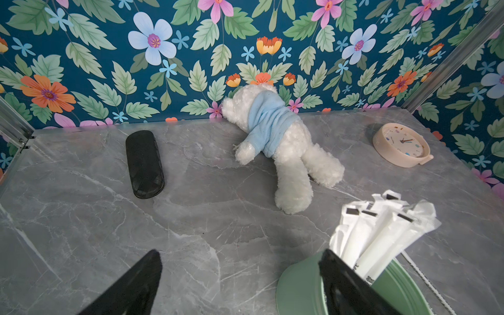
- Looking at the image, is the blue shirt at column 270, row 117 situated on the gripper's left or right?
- That's right.
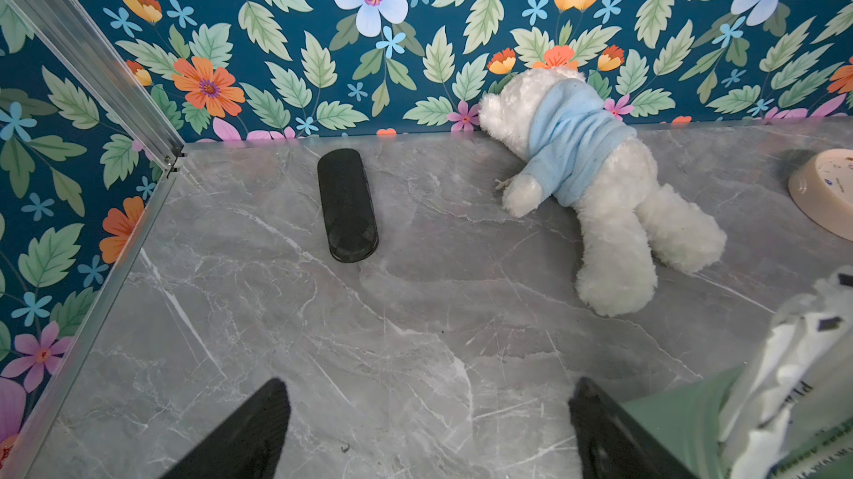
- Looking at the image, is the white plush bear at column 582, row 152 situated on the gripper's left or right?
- That's right.
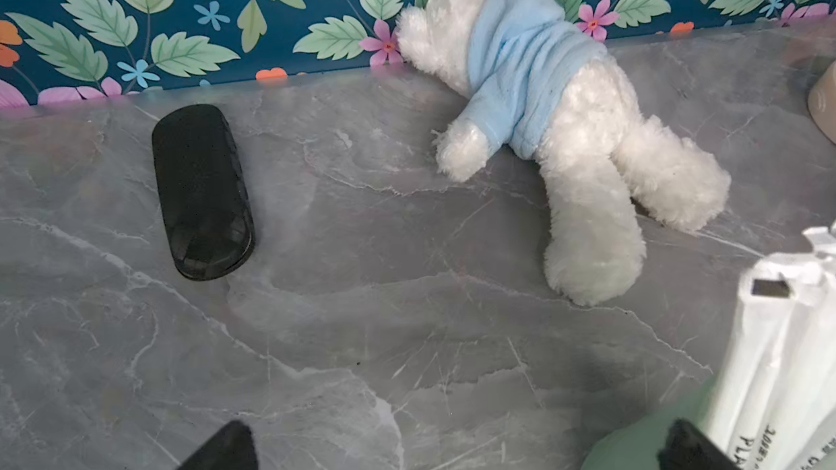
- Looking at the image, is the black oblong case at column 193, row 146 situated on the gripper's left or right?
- That's left.
